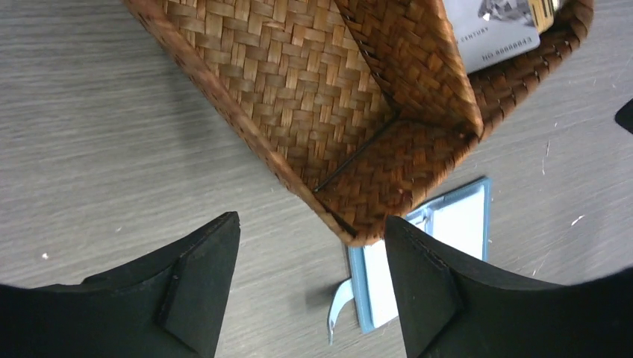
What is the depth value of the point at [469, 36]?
0.182 m.
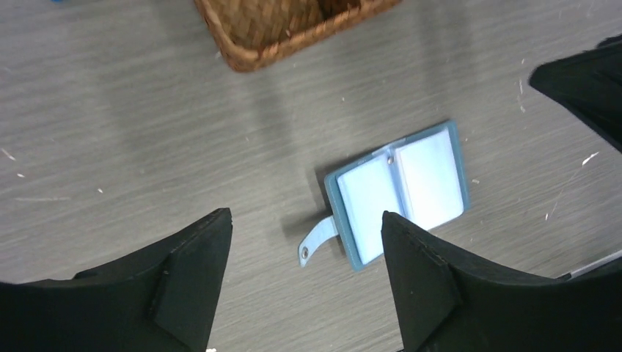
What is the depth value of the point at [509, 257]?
0.393 m.
